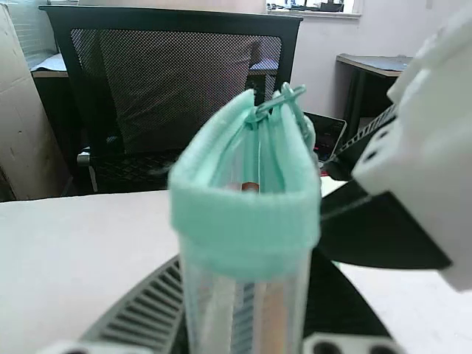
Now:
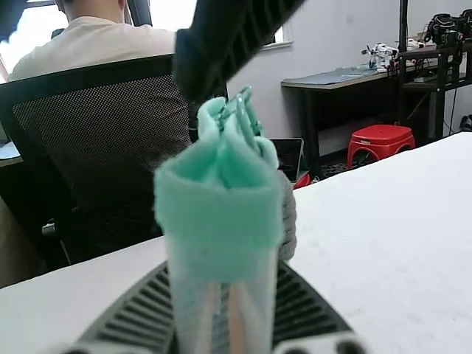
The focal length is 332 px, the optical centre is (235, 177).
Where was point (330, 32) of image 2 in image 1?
[403, 14]
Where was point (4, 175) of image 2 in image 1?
[50, 88]
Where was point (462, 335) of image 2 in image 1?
out of view
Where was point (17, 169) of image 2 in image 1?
[62, 83]
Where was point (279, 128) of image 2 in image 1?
[323, 103]
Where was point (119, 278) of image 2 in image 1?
[154, 220]
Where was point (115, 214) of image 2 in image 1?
[152, 155]
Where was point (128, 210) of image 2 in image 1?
[165, 154]
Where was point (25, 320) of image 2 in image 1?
[63, 237]
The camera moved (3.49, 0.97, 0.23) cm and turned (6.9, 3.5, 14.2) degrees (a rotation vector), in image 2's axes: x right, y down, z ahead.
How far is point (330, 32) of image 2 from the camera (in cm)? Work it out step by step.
Match in image 1: (403, 14)
Lens distortion: small
Without the rotation = (403, 14) rotated by (-6.9, -3.5, -14.2) degrees = (334, 34)
Parallax in x = 334 - 330 = 4 px, too small to triangulate
Estimated depth ≈ 231.5 cm
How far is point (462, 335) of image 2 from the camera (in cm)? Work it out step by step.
Match in image 1: out of view, so can't triangulate
Estimated depth ≈ 24.1 cm
